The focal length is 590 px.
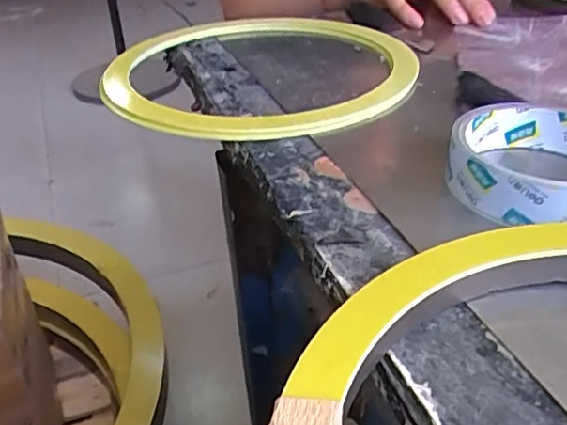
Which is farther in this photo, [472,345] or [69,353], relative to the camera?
[69,353]

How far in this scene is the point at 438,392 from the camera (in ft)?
0.64

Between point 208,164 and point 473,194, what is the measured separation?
131.5cm

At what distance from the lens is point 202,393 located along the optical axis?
107.7 cm

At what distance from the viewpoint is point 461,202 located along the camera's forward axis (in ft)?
0.94

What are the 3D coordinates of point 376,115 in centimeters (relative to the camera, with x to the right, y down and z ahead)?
(5.7, -5.9, 36.1)

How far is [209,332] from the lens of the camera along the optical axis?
4.325 ft

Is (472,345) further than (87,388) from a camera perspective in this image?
No

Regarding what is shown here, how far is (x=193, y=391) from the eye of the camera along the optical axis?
108.0 cm

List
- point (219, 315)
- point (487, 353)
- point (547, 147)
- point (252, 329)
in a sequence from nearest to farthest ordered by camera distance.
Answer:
1. point (487, 353)
2. point (547, 147)
3. point (252, 329)
4. point (219, 315)

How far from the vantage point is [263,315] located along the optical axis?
1.894 ft

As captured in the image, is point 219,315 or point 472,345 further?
point 219,315

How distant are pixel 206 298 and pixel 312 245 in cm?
111.5

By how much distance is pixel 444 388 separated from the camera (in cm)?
19.6

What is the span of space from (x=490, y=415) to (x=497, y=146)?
0.18 m

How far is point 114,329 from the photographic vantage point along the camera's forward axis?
1002mm

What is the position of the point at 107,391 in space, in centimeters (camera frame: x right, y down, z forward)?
(-29.8, 30.3, 100.5)

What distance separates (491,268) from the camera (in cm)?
22.3

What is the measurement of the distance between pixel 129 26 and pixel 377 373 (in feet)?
6.91

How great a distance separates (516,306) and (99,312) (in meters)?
0.90

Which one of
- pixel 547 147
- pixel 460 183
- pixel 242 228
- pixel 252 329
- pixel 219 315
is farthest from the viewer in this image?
pixel 219 315

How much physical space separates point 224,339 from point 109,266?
0.35 meters

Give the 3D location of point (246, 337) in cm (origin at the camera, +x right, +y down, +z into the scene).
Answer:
(-3.7, 12.5, 59.8)
